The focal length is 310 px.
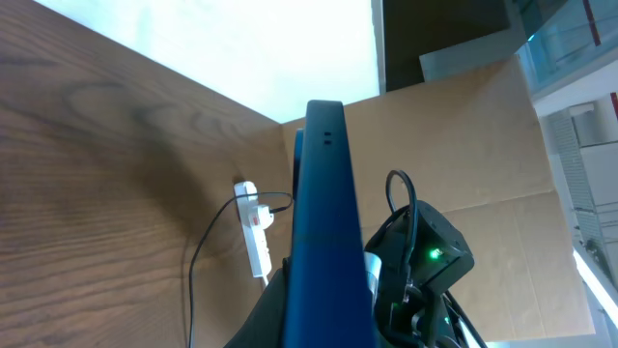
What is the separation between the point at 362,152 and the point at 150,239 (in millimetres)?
717

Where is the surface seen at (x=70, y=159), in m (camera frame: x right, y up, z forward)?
(-0.259, 0.015, 0.333)

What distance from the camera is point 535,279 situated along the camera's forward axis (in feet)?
2.87

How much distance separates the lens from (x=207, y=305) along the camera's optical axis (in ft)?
1.64

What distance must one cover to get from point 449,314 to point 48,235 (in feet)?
1.32

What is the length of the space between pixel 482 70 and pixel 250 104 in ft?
2.25

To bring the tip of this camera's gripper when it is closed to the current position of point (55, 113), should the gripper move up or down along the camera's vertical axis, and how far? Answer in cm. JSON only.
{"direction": "up", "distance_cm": 9.8}

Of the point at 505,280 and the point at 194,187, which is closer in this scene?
the point at 194,187

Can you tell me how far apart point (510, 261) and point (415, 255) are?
82.1 cm

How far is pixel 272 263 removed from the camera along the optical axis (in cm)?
77.7

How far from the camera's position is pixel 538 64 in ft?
10.25

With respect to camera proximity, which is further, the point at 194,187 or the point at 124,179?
the point at 194,187

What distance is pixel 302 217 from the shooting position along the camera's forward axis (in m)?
0.08

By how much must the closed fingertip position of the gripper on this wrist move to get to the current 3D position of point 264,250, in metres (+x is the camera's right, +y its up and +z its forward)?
(-0.103, -0.134, 0.594)

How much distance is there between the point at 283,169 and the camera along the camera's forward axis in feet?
3.44

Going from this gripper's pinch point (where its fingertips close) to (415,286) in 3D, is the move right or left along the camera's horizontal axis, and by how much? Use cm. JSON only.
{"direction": "right", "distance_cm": 9.1}

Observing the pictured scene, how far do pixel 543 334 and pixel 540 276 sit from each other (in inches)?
6.26

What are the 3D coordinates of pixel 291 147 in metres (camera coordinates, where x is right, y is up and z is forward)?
(-0.072, 0.095, 1.109)

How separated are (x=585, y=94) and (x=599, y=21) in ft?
1.86

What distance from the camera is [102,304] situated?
33.1 centimetres

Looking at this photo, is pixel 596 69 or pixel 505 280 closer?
pixel 505 280

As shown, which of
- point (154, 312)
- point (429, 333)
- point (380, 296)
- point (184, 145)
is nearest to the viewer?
point (380, 296)

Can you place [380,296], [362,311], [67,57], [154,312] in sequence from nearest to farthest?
[362,311] → [380,296] → [67,57] → [154,312]

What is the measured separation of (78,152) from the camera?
1.128 ft

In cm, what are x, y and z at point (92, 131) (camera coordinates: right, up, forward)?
(-25.9, 5.0, 36.8)

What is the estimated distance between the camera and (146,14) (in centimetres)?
39.8

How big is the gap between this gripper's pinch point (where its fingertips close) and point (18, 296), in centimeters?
30.5
